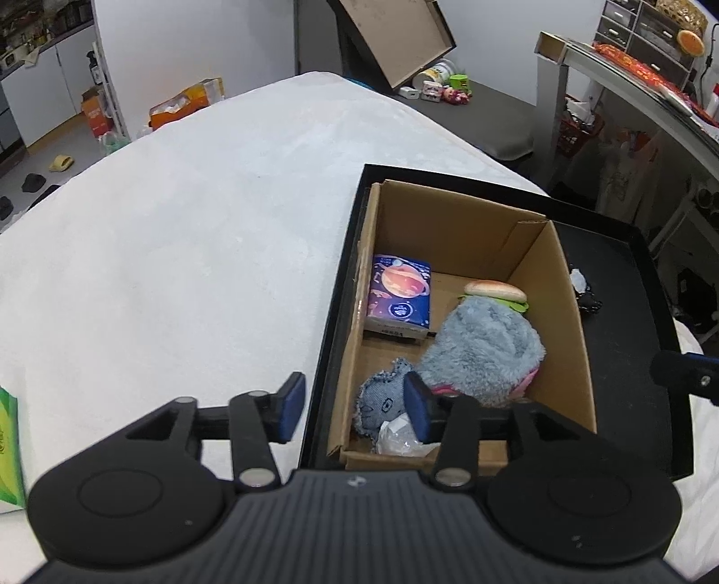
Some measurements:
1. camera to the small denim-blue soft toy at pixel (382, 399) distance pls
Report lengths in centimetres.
Roughly 21.0cm from the viewpoint.
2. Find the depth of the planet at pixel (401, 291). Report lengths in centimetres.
Looks like 27.3cm.
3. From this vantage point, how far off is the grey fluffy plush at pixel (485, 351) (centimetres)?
Looks like 20.4cm.
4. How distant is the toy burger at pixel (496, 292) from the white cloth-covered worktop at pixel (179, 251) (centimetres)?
That's roughly 32.6cm.
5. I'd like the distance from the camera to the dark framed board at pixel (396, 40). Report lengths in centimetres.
Depth: 61.8cm.
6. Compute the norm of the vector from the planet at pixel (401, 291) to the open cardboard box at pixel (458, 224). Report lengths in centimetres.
Estimated: 7.6cm.
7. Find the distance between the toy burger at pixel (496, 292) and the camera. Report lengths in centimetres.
I'd estimate 25.6cm.
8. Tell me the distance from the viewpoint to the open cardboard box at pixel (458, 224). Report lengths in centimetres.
Around 27.1cm.
